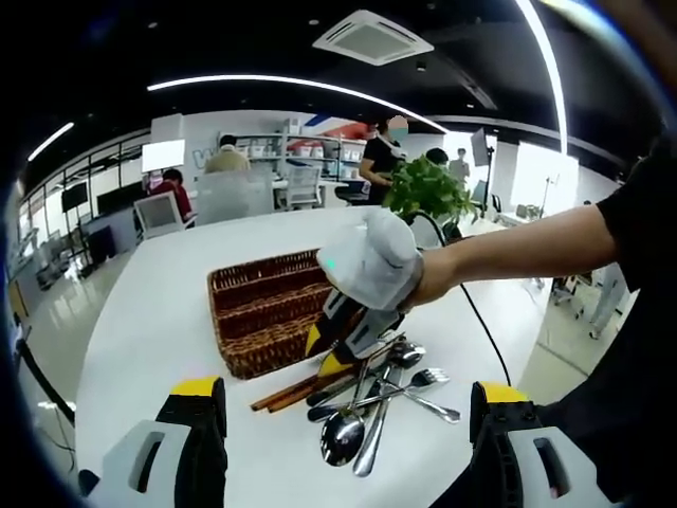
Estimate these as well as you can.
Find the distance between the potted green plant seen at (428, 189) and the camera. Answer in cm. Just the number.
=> 69.4
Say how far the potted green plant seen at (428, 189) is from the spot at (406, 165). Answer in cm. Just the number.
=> 13.7
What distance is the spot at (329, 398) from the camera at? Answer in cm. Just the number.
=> 24.1
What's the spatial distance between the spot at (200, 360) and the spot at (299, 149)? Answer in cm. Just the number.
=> 450.0
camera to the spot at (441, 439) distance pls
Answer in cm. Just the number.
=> 19.2
